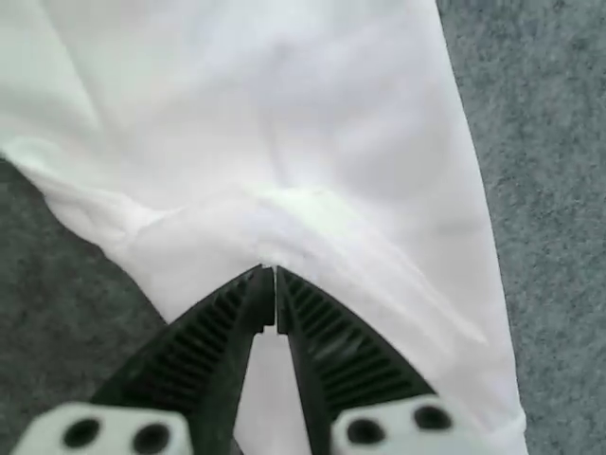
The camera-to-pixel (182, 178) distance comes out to 0.147 m.
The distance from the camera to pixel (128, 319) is 0.159 m.
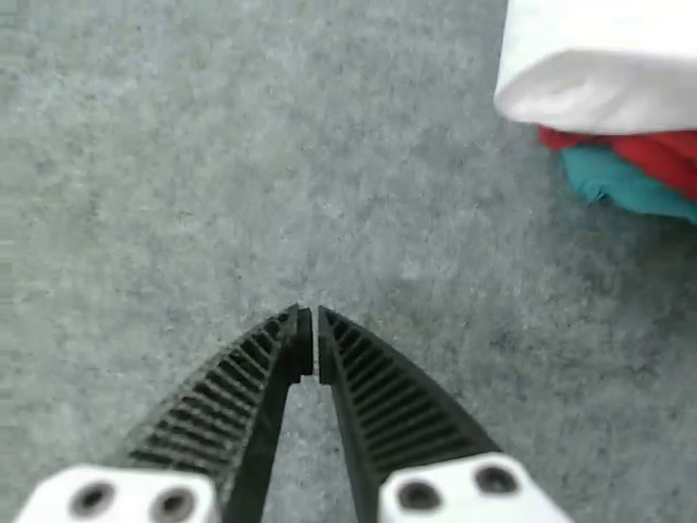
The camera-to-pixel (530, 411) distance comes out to 0.145 m.
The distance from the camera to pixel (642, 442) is 0.144 m.
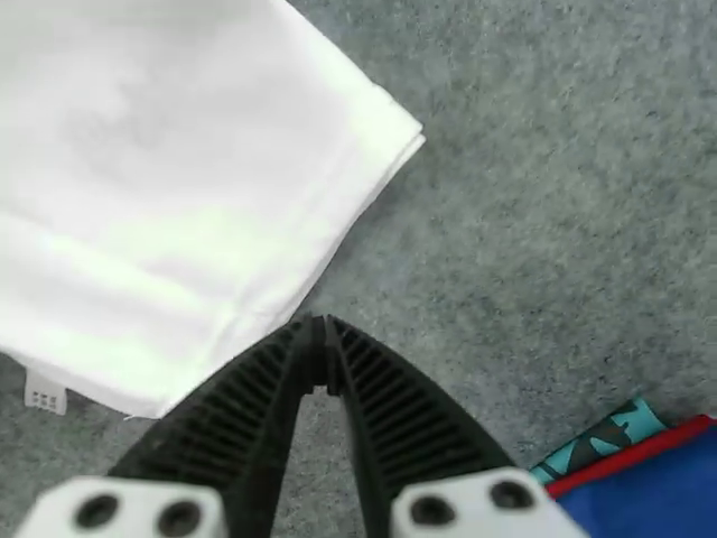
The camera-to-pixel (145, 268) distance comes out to 0.168 m.
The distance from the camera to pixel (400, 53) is 0.169 m.
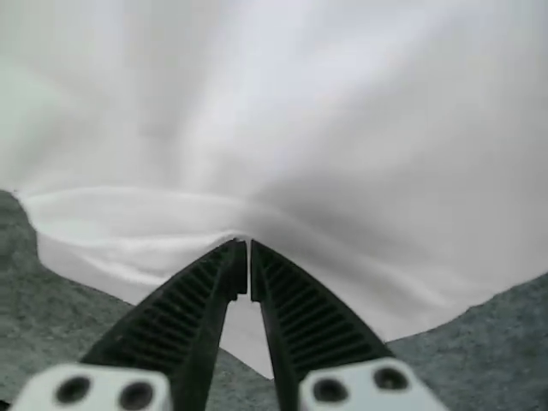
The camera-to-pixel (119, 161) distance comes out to 0.116 m.
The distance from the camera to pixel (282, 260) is 0.115 m.
